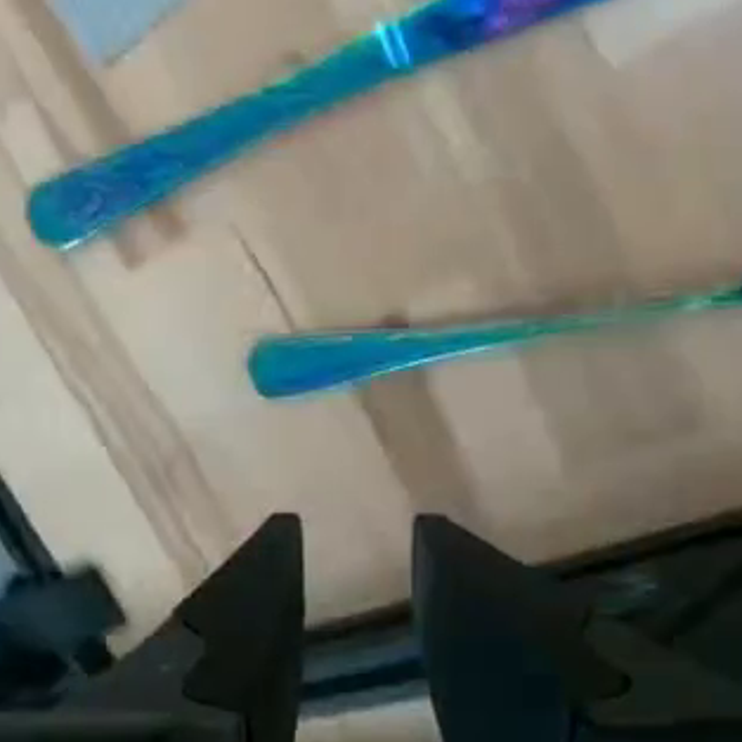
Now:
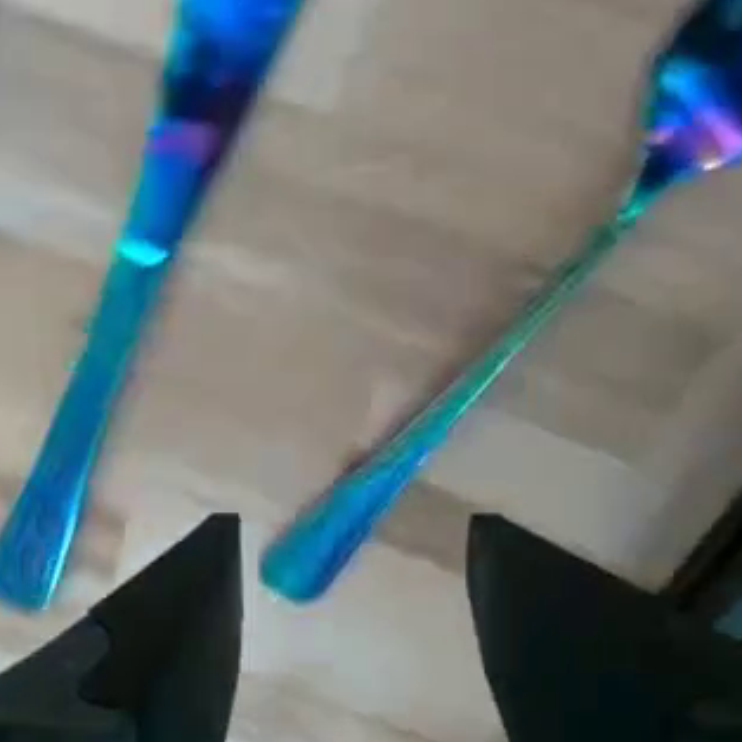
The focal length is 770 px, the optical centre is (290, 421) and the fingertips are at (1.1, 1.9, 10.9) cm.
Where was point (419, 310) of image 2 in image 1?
[537, 252]
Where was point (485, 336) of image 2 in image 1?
[560, 305]
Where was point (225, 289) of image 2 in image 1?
[419, 127]
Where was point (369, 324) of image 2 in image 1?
[498, 234]
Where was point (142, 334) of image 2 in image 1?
[330, 108]
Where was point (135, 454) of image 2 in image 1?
[239, 189]
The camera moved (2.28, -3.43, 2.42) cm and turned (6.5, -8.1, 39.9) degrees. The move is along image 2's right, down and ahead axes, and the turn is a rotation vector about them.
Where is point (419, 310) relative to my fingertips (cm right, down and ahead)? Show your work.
In image 1: (537, 252)
Lens distortion: small
With the camera's turn undone = (537, 252) rotated by (-6.5, 8.1, -39.9) degrees = (502, 174)
Disparity in y = 174 - 310 = -136 px
Pixels from centre = 174 - 421 = -247 px
Depth = (focal length * move down - pixels from centre * move ahead) / disparity = (770 * (-3.43) - (-247) * 2.42) / (-136) = (-2641.1 - (-597.74)) / (-136) = -2043.36 / (-136) = 15.0 cm
Right of the camera = (x - centre x) * depth / focal length = (419 - 290) * 15.0 / 770 = 2.5 cm
Down from the camera = (y - centre y) * depth / focal length = (310 - 421) * 15.0 / 770 = -2.2 cm
Offset = (right, down, depth) - fingertips = (2.5, -2.2, 15.0) - (1.1, 1.9, 10.9) = (1.4, -4.1, 4.1) cm
Between the fingers? no
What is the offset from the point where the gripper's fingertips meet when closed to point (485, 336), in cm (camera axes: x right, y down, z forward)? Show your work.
In image 1: (560, 305)
Lens distortion: small
With the camera's turn undone = (560, 305) rotated by (-6.5, 8.1, -39.9) degrees = (557, 196)
Disparity in y = 196 - 336 = -140 px
Pixels from centre = 196 - 421 = -225 px
Depth = (focal length * move down - pixels from centre * move ahead) / disparity = (770 * (-3.43) - (-225) * 2.42) / (-140) = (-2641.1 - (-544.5)) / (-140) = -2096.6 / (-140) = 15.0 cm
Right of the camera = (x - centre x) * depth / focal length = (485 - 290) * 15.0 / 770 = 3.8 cm
Down from the camera = (y - centre y) * depth / focal length = (336 - 421) * 15.0 / 770 = -1.7 cm
Offset = (right, down, depth) - fingertips = (3.8, -1.7, 15.0) - (1.1, 1.9, 10.9) = (2.7, -3.6, 4.1) cm
Between the fingers? no
